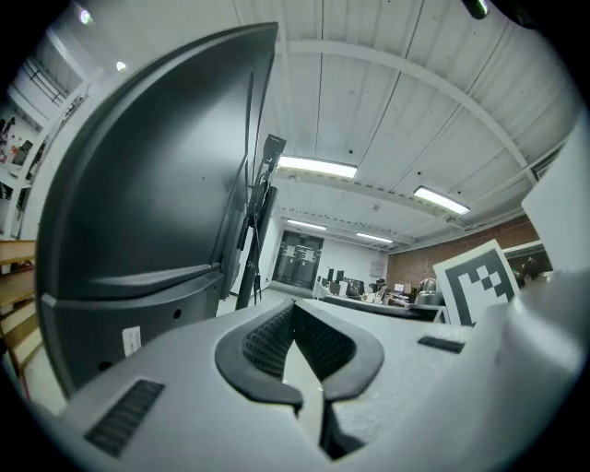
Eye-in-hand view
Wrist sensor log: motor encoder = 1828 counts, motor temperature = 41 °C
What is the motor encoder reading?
1828 counts
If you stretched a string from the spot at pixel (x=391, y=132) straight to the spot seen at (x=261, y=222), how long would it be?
1.87 m
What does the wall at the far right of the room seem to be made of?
It seems to be made of reddish-brown brick.
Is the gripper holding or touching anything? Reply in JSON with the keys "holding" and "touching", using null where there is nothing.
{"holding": null, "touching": null}
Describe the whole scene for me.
This is a wide fisheye view of an indoor workspace with a pale, ribbed ceiling and long bright lights. A large dark panel, like the back of a monitor, stands on the left, and a cluttered desk area is in the background. A card with a black and white square pattern is on the right, and the gripper fills the bottom of the view.
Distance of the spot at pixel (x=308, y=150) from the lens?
1.91 m
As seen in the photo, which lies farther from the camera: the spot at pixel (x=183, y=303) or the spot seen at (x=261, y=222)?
the spot seen at (x=261, y=222)
